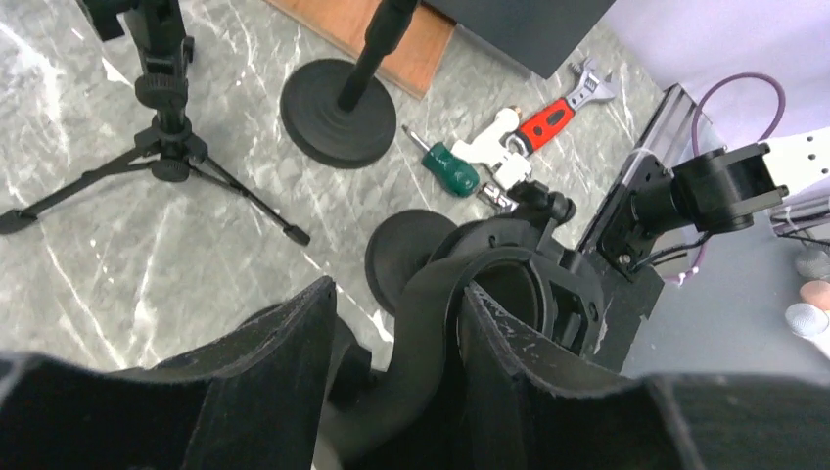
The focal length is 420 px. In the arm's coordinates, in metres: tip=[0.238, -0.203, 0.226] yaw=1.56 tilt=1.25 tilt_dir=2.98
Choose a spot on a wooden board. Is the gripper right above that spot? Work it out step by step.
Wooden board: pixel (336, 19)
Going straight down, the gripper lands at: (294, 337)
Error right in the picture ≈ 0.004 m
Error up in the picture ≈ 0.306 m
Picture right, in the arm's axes = (cos(yaw), sin(yaw)) = (cos(1.56), sin(1.56)) = (0.011, 1.000)
Picture up, in the arm's axes = (-sin(yaw), cos(yaw)) = (-1.000, 0.011)
Move = error right · picture right + error up · picture up = 0.004 · (0.011, 1.000) + 0.306 · (-1.000, 0.011) = (-0.306, 0.007) m
Target = tip + move = (0.238, -0.203) + (-0.306, 0.007) = (-0.068, -0.196) m
Length of the move = √((-0.306)² + 0.007²) = 0.306 m
Lined up (within 0.02 m)? 0.306 ≥ 0.02, so no
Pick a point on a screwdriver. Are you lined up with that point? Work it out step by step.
Screwdriver: pixel (453, 171)
Going straight down, the gripper lands at: (294, 337)
Error right in the picture ≈ 0.130 m
Error up in the picture ≈ 0.162 m
Picture right, in the arm's axes = (cos(yaw), sin(yaw)) = (cos(1.56), sin(1.56)) = (0.011, 1.000)
Picture up, in the arm's axes = (-sin(yaw), cos(yaw)) = (-1.000, 0.011)
Move = error right · picture right + error up · picture up = 0.130 · (0.011, 1.000) + 0.162 · (-1.000, 0.011) = (-0.161, 0.132) m
Target = tip + move = (0.238, -0.203) + (-0.161, 0.132) = (0.077, -0.071) m
Length of the move = √((-0.161)² + 0.132²) = 0.208 m
Lined up (within 0.02 m)? 0.208 ≥ 0.02, so no
